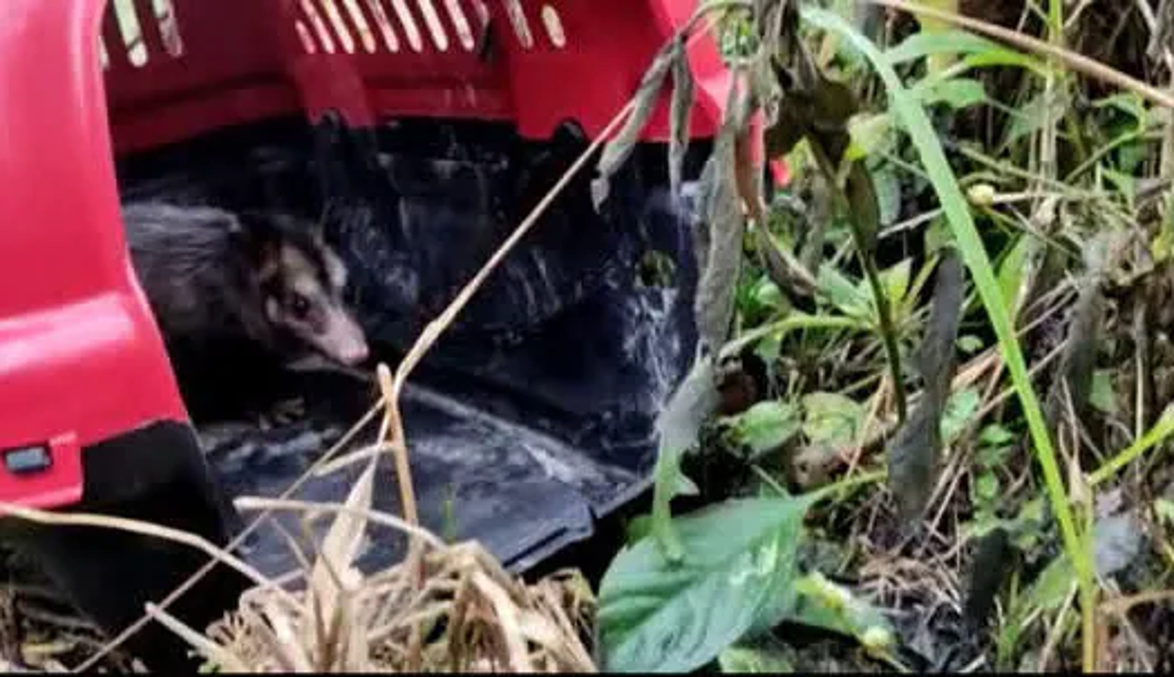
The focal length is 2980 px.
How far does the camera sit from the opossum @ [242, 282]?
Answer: 8.5 feet
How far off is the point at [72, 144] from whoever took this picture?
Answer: 5.3 feet
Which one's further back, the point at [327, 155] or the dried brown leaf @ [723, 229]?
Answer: the point at [327, 155]
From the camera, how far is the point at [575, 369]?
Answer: 6.7 feet
